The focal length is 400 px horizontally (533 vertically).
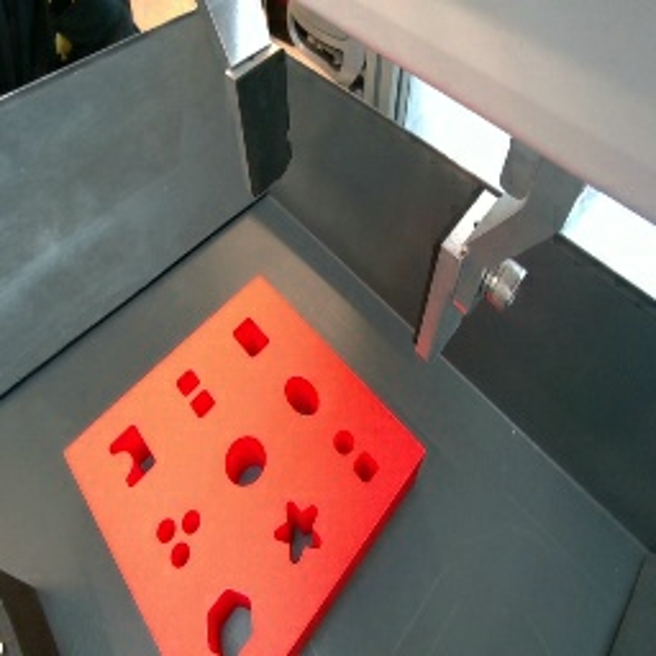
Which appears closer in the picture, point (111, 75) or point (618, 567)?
point (618, 567)

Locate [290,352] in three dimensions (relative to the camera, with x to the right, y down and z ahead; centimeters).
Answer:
(-3.0, 1.8, 39.7)

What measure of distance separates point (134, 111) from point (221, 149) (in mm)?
113

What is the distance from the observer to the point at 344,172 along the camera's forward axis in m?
0.466

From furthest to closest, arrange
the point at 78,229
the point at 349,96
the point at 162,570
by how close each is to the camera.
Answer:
the point at 78,229 > the point at 349,96 > the point at 162,570

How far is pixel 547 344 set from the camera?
36.2 centimetres

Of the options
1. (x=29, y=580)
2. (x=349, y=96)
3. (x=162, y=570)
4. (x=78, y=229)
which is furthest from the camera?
(x=78, y=229)

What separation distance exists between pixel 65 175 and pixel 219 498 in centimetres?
35.1

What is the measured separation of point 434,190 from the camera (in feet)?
1.274

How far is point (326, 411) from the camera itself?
0.367m

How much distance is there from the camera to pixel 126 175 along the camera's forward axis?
49.7cm

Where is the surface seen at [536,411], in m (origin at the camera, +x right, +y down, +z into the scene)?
(0.213, 0.062, 0.391)

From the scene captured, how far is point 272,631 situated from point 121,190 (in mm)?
416

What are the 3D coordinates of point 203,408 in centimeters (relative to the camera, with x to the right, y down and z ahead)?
(-11.1, 5.8, 38.0)

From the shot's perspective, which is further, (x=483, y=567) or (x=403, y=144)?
(x=403, y=144)

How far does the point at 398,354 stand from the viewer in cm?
45.5

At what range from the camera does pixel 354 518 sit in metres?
0.322

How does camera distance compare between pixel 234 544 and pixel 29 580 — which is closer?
pixel 234 544

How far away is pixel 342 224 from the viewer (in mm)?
498

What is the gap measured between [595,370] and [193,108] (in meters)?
0.520

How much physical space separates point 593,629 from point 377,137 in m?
0.385

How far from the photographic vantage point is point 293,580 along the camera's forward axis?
0.301 m

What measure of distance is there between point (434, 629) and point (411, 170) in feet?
1.029
